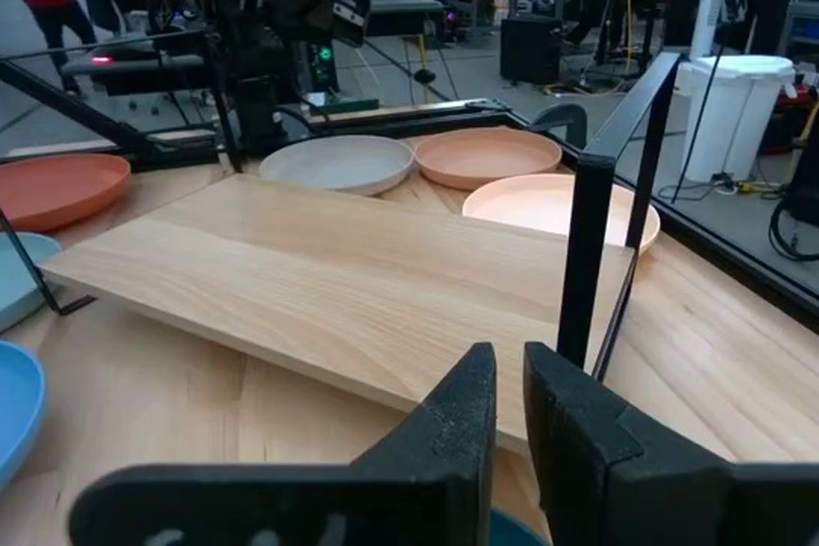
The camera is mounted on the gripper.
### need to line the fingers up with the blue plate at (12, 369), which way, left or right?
Going by the photo, left.

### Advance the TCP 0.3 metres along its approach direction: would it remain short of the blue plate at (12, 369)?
no

